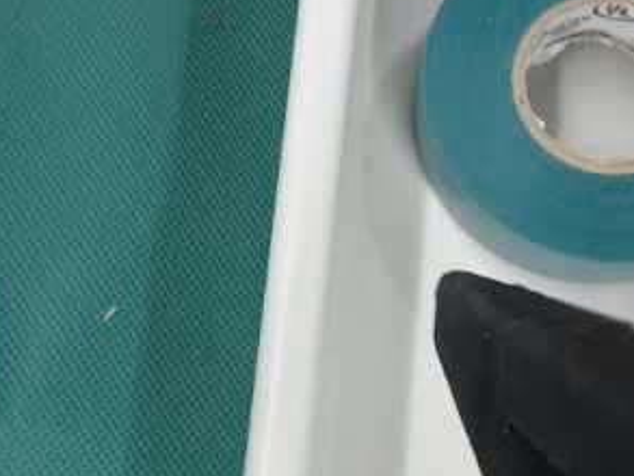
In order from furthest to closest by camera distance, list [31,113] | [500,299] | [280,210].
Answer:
[31,113], [280,210], [500,299]

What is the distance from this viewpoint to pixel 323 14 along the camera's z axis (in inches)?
9.49

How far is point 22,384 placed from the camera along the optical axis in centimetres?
25.2

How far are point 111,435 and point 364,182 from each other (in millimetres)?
70

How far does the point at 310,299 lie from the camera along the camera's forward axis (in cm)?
22.8

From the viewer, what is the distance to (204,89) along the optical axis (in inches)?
10.87

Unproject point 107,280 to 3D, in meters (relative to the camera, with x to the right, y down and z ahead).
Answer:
(-0.039, 0.008, 0.261)

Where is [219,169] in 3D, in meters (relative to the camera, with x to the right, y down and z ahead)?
(-0.019, -0.013, 0.273)

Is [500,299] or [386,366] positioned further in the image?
[386,366]

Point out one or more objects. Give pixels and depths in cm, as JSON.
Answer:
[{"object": "teal tape", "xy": [609, 91], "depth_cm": 27.9}]

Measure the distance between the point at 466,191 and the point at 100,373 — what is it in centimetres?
7.6

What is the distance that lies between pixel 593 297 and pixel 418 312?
0.119 feet

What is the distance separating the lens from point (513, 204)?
0.869 feet

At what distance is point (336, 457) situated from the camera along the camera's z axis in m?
0.262

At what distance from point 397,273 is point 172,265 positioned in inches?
1.73

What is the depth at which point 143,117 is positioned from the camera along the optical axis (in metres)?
0.271

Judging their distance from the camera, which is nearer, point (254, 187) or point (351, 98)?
point (351, 98)

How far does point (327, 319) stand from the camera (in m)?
0.231
